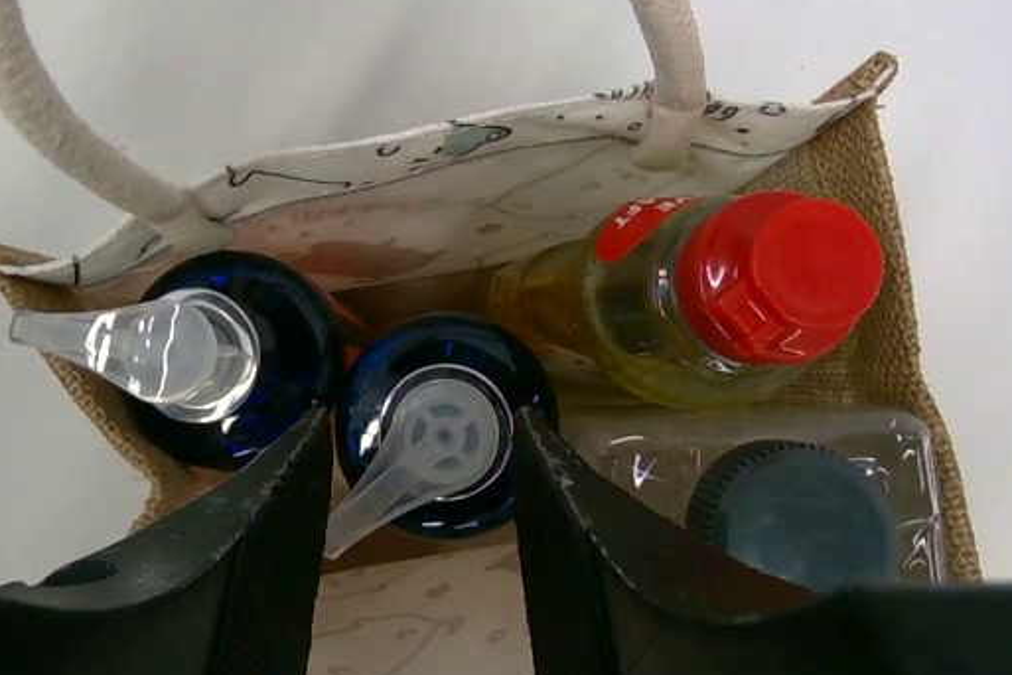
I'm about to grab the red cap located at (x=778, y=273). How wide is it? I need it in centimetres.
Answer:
Around 3.1 centimetres, I'd say.
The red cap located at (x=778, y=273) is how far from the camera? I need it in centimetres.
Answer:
Close to 11.9 centimetres.
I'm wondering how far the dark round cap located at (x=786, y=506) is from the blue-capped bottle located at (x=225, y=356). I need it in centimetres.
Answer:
The distance is about 10.7 centimetres.
